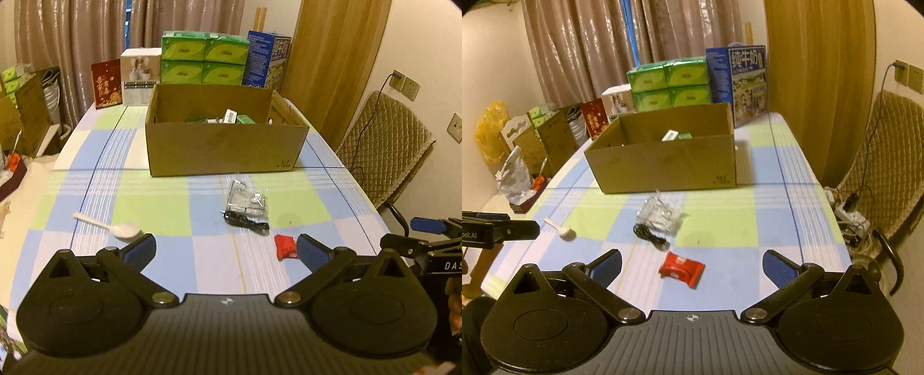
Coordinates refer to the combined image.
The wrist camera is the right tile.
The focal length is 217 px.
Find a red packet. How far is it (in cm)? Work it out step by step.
Position in the image: (681, 269)
Endpoints: (677, 280), (686, 258)
Size in pixels = sqrt((686 - 677)^2 + (280 - 258)^2) = 24 px
Physical size ≈ 3.6 cm
Depth = focal length * physical size / size in pixels = 217 * 3.6 / 24 = 32.6 cm
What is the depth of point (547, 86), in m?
1.506
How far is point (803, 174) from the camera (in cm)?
46.9
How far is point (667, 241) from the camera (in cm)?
38.3
